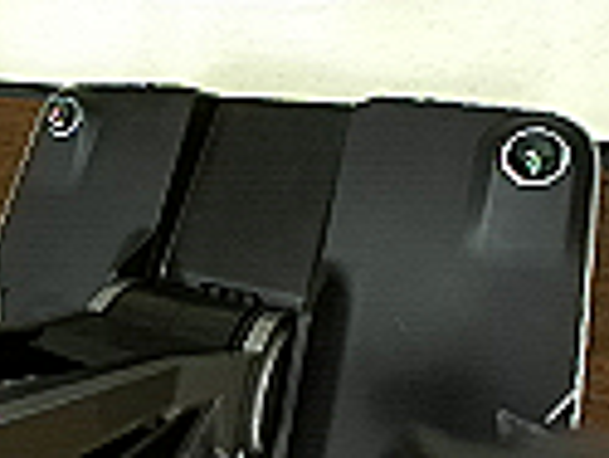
From where the picture was taken, point [397, 362] is about 39.1 centimeters away.
The estimated distance from point [255, 211] to point [377, 80] is 39.2 centimeters.
The Euclidean distance from point [119, 207] to point [285, 241] measures 20.0 centimeters.
The depth of point [377, 80] is 75.4 centimeters.
In terms of distance to the camera, between point [255, 211] and point [275, 85] the larger belongs to point [275, 85].
